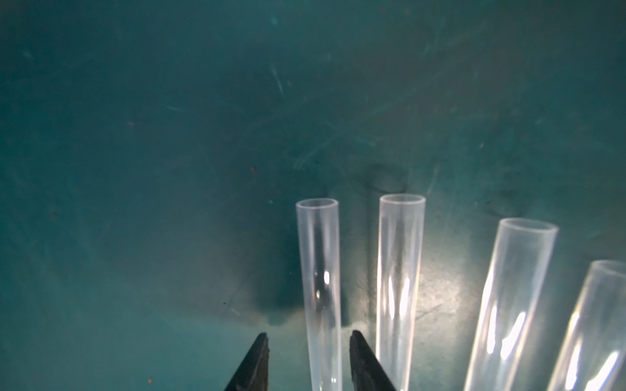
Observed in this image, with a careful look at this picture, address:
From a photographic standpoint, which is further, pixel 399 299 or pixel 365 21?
pixel 399 299

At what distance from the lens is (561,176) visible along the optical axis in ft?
0.261

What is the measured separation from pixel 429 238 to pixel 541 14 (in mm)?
75

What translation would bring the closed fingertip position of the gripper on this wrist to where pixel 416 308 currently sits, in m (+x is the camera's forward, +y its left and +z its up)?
(0.000, -0.046, 0.007)

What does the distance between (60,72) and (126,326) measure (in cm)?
10.6

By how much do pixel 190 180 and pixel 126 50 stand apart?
0.046 meters

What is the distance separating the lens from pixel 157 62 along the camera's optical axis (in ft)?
0.250

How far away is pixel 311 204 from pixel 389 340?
6.9 centimetres

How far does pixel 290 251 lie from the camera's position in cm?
9.2

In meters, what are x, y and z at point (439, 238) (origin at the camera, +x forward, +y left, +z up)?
(0.087, -0.052, -0.013)

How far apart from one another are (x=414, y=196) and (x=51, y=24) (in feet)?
0.458

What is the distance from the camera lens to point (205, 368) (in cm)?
11.4

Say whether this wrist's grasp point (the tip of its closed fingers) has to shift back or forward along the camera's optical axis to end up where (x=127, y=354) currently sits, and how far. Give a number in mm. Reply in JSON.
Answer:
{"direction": "forward", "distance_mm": 19}

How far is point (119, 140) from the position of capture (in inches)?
3.31

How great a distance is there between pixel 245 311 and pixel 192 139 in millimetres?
74

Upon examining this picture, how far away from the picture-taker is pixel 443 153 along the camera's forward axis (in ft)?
0.261

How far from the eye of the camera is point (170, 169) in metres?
0.086

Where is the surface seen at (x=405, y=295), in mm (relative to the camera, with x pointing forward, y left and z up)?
(92, -40, -36)

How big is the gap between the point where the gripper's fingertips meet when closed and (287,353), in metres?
0.025

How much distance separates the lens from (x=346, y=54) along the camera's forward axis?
73 millimetres

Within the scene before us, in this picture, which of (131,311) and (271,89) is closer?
(271,89)

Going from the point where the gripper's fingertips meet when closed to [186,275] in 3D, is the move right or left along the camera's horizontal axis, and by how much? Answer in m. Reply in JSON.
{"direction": "left", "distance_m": 0.056}

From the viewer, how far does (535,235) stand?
0.085 metres

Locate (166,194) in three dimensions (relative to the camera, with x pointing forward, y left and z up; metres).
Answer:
(0.089, 0.059, 0.003)
